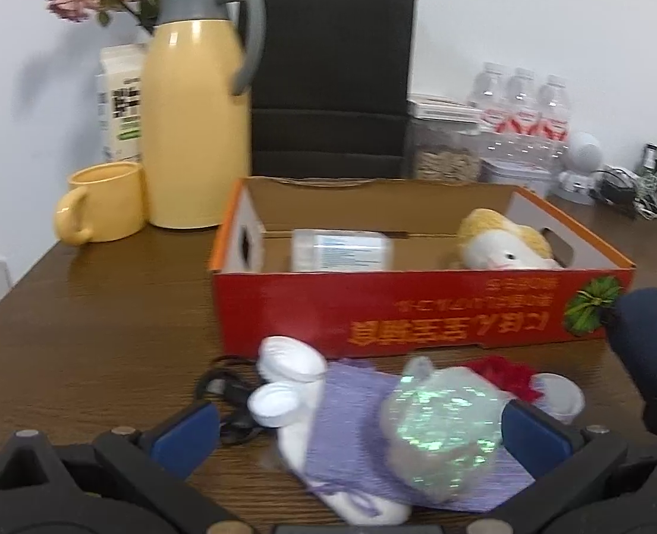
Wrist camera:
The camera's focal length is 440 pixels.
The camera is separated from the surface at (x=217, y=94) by 0.47 m.
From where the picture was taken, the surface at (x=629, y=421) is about 0.24 m away.
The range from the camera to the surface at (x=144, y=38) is 0.64 m.
